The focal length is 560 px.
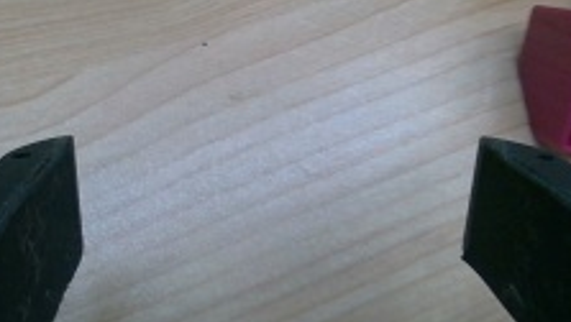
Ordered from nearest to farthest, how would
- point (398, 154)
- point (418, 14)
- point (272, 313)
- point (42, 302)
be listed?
point (42, 302) < point (272, 313) < point (398, 154) < point (418, 14)

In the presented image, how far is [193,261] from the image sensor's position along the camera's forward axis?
120mm

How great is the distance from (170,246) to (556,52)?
4.07 inches

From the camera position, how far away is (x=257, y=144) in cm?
13.5

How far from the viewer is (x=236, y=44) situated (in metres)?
0.148

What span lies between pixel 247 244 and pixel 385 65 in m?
0.064

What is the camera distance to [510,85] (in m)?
0.156

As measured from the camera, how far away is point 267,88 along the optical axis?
14.3 centimetres

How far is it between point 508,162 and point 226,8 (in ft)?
0.302

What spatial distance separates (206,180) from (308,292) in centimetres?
3.4

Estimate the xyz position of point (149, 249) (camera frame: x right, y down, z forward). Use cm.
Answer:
(-3.0, 1.9, 11.9)

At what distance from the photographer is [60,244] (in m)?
0.083

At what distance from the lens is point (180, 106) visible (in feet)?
0.449

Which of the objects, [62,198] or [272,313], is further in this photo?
[272,313]

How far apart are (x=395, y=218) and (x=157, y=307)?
57 millimetres

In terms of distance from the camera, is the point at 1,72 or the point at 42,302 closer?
the point at 42,302

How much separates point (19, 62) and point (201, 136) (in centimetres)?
5.1

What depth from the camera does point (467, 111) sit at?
0.150 meters

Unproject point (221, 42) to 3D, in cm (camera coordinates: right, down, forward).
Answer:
(-1.8, -3.2, 14.8)

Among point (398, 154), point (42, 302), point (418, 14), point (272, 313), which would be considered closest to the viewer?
point (42, 302)

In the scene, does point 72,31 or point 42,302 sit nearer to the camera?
point 42,302

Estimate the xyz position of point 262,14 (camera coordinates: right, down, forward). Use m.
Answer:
(-0.007, -0.041, 0.155)

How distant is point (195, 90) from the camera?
140mm
